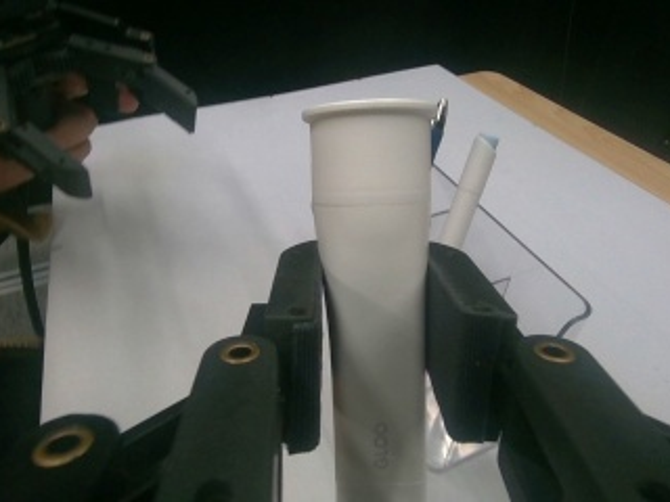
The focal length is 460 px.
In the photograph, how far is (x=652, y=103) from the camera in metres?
1.380

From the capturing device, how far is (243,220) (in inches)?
14.99

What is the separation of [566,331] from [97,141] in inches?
18.83

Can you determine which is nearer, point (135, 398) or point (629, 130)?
point (135, 398)

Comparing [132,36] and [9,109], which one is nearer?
[9,109]

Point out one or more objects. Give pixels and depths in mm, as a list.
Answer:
- white cylindrical tube [371,304]: 80 mm

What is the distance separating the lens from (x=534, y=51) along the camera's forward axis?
4.331 ft

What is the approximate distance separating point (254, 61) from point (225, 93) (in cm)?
9.0

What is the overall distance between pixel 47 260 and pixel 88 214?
0.185ft

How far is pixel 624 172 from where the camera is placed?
1.542 ft

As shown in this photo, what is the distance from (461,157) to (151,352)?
339 millimetres

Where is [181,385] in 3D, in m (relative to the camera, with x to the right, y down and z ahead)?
(-0.091, 0.080, 0.266)

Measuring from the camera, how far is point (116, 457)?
0.169 ft

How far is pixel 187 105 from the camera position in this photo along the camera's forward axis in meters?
0.270

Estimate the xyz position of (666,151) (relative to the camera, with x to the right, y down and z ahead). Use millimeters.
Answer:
(1084, -325, 1508)

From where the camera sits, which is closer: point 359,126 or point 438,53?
point 359,126

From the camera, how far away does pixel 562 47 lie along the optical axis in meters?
1.357

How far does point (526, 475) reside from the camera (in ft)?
0.210
